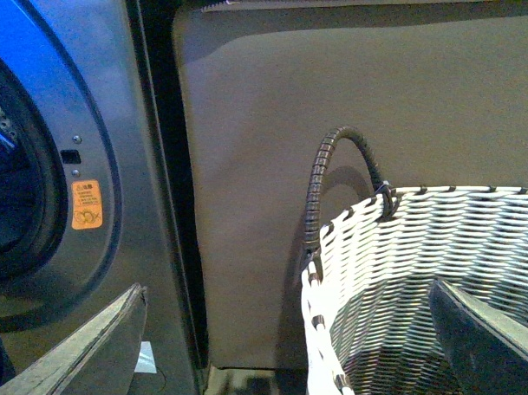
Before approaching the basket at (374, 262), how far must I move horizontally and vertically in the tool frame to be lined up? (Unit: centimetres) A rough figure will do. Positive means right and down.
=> (13, 17)
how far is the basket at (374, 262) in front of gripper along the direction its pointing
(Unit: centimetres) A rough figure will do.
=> 23
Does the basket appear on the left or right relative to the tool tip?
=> right
